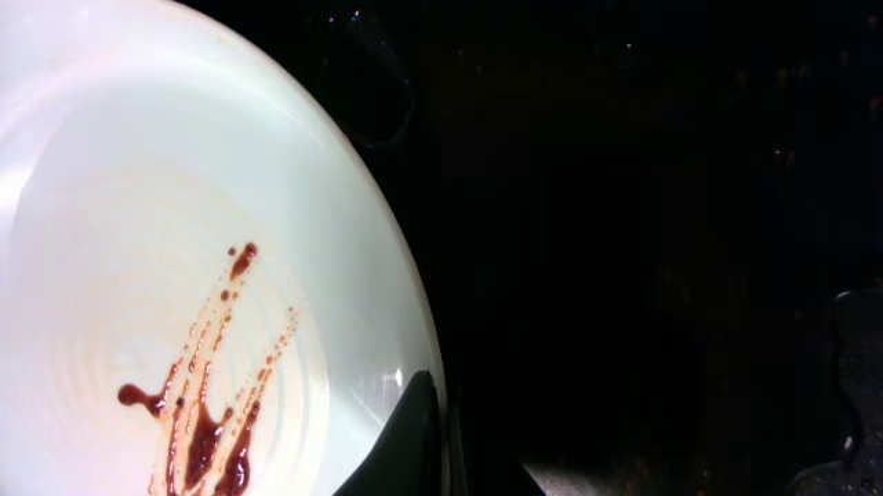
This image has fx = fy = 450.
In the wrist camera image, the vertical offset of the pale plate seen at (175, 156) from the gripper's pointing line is 1.8 inches up.
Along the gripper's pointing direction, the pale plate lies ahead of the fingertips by 1.4 inches.
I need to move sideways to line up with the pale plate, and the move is 2.5 inches to the left.
